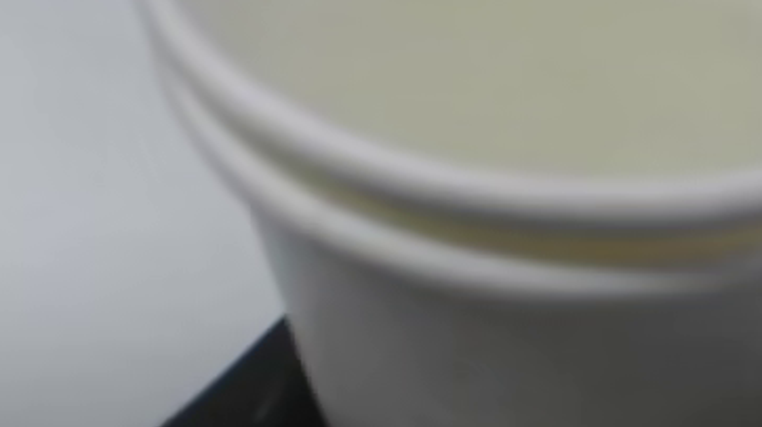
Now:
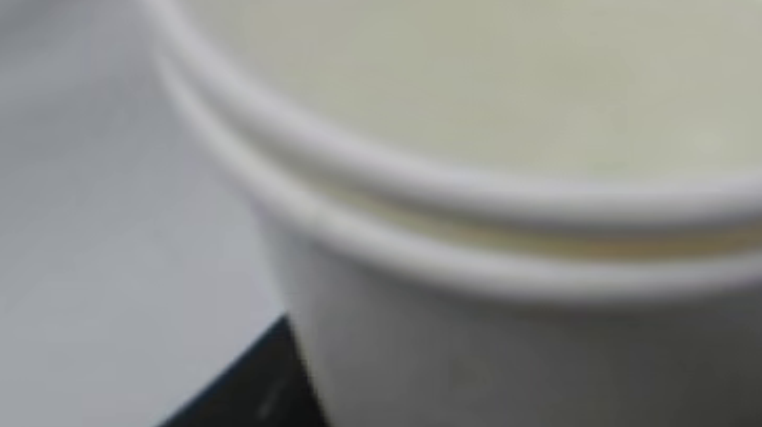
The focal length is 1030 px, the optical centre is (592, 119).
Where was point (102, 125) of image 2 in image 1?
hidden
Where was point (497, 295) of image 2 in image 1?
moved
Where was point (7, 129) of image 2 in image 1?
hidden
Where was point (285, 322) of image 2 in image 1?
on the gripper
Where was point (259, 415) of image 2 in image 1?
on the gripper
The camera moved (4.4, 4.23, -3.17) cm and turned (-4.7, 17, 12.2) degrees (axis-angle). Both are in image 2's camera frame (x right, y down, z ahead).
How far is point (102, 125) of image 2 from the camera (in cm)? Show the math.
Same point in image 1: hidden, so can't triangulate
Depth by eye ≈ 20.2 cm
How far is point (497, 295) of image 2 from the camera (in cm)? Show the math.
Same point in image 1: it moved, so can't triangulate
Depth by eye ≈ 6.7 cm
